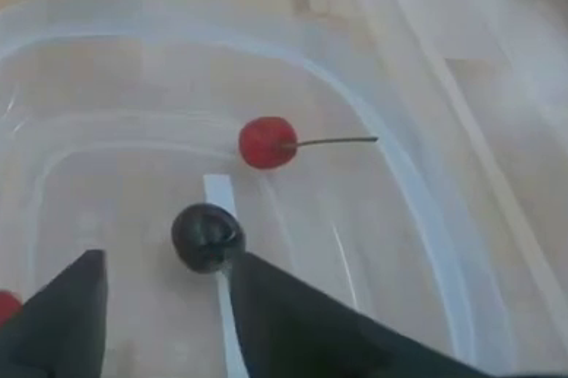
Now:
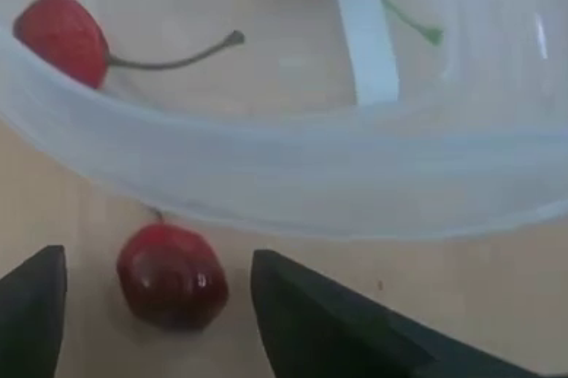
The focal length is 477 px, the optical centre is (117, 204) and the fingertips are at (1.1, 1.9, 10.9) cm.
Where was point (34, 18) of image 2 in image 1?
out of view
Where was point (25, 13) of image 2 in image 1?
out of view
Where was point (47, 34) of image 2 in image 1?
out of view
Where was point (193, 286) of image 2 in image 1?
out of view
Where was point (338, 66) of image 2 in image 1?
[212, 353]
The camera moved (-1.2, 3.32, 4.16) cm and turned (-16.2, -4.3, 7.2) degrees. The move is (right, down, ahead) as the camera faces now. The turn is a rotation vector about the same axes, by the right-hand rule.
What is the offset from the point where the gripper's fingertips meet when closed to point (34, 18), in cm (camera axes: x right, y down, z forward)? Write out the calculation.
Match in image 1: out of view, so can't triangulate
Depth ≈ 10.8 cm
Right of the camera = (x - centre x) * depth / focal length = (34 - 117) * 10.8 / 477 = -1.9 cm
Down from the camera = (y - centre y) * depth / focal length = (18 - 204) * 10.8 / 477 = -4.2 cm
From the fingertips = (right, down, depth) - fingertips = (-1.9, -4.2, 10.8) - (1.1, 1.9, 10.9) = (-3.0, -6.1, -0.1) cm
Between the fingers? no
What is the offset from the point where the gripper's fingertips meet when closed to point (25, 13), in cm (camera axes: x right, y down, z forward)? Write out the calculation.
Match in image 1: out of view, so can't triangulate
Depth ≈ 10.8 cm
Right of the camera = (x - centre x) * depth / focal length = (25 - 117) * 10.8 / 477 = -2.1 cm
Down from the camera = (y - centre y) * depth / focal length = (13 - 204) * 10.8 / 477 = -4.3 cm
From the fingertips = (right, down, depth) - fingertips = (-2.1, -4.3, 10.8) - (1.1, 1.9, 10.9) = (-3.2, -6.2, -0.1) cm
Between the fingers? no
